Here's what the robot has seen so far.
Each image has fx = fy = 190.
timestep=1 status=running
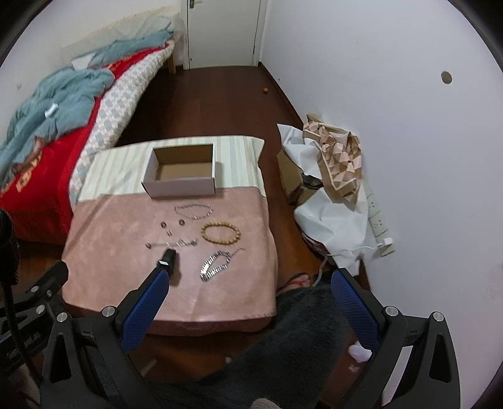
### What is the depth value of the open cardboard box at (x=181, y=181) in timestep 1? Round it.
42 cm

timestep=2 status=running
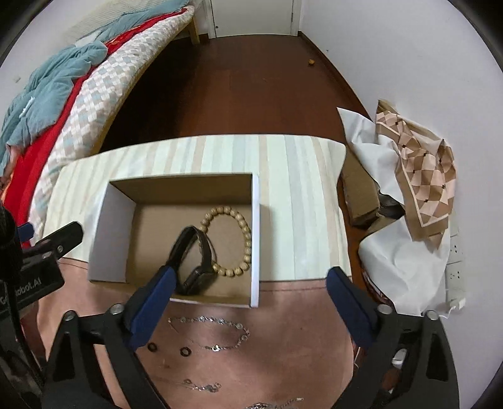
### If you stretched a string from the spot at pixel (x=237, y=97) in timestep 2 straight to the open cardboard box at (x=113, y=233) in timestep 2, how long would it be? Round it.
103 cm

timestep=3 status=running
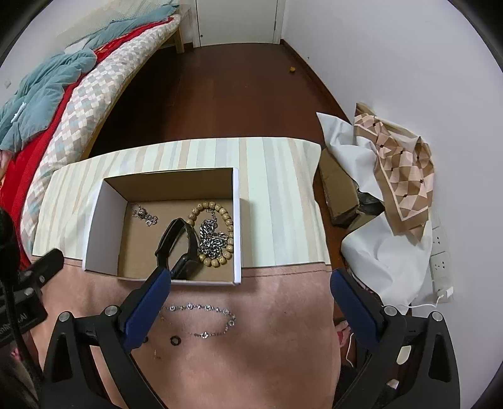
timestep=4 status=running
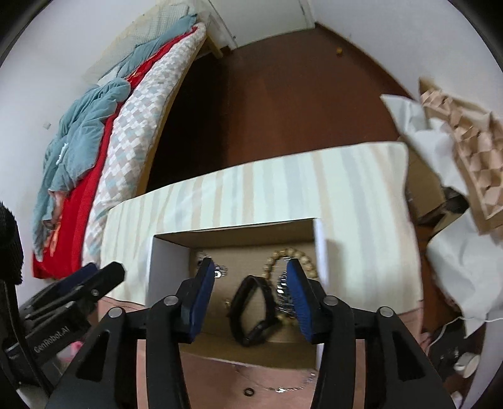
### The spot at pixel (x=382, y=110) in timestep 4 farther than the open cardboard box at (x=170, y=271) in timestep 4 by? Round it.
47 cm

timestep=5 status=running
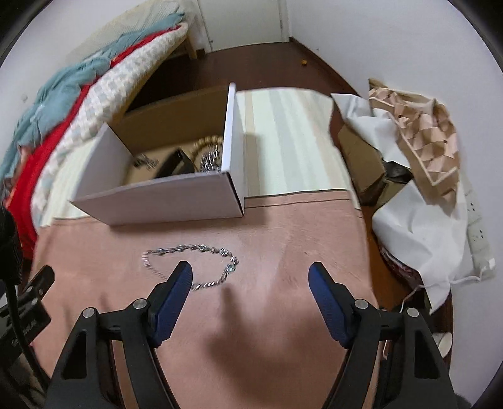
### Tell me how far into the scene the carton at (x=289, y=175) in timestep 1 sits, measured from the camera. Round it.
93 cm

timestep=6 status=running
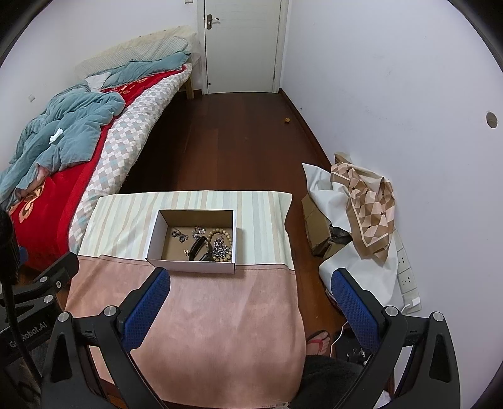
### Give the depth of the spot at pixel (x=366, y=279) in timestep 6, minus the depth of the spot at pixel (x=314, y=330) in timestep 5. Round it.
51 cm

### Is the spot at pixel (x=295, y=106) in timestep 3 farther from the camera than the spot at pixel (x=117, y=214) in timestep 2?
yes

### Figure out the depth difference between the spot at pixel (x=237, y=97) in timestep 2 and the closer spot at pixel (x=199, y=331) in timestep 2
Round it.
76 cm

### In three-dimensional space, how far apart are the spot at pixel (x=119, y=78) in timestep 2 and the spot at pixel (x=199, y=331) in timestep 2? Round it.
75 cm

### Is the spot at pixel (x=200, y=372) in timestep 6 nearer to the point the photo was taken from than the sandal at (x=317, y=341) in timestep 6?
yes

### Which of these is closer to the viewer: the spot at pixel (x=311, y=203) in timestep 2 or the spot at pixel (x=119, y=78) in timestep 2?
the spot at pixel (x=311, y=203) in timestep 2

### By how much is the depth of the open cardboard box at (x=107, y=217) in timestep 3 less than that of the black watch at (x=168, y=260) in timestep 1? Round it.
16 cm

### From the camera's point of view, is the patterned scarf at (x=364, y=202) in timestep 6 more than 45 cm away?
yes

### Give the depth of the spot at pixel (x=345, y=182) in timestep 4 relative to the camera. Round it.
21 cm

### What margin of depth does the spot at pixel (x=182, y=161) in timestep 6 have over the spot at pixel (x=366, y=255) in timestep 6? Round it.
59 cm

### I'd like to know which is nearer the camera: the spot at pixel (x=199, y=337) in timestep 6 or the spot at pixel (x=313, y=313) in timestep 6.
the spot at pixel (x=199, y=337) in timestep 6

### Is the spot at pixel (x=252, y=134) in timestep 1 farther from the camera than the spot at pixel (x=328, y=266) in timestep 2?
yes

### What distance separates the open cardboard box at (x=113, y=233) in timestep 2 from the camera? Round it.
19 cm

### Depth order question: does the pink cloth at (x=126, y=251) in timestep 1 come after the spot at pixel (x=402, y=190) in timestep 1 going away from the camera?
no

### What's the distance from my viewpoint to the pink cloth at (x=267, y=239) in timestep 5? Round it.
17 cm

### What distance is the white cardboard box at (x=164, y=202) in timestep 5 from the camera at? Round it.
15 cm

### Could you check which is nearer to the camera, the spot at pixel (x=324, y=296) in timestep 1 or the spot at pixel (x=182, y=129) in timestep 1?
the spot at pixel (x=324, y=296) in timestep 1

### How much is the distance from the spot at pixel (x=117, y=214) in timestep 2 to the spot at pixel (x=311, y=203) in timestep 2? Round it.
25 cm

